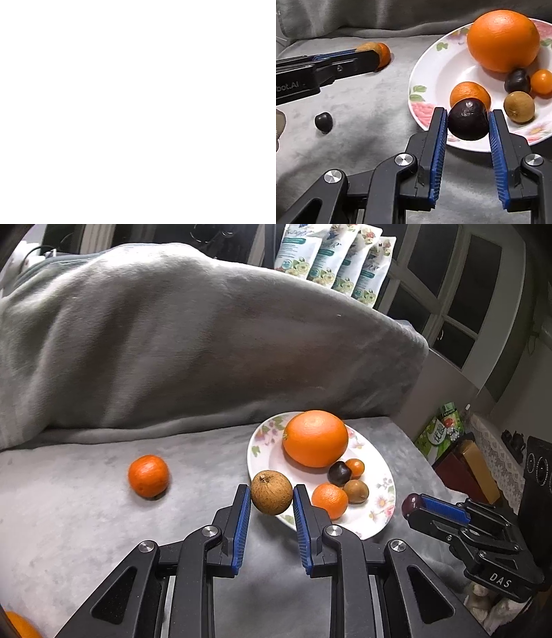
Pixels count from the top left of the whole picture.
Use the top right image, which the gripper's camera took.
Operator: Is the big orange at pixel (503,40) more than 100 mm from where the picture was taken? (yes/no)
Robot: Yes
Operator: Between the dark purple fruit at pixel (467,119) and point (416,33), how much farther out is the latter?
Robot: Approximately 240 mm
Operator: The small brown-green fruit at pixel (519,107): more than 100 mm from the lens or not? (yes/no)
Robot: Yes
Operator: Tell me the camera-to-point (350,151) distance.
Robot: Approximately 253 mm
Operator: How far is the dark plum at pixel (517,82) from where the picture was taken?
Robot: Approximately 194 mm
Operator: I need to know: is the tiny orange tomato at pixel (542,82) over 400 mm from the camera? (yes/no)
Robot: No
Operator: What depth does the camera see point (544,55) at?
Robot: Approximately 210 mm
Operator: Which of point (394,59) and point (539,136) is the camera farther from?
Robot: Point (394,59)
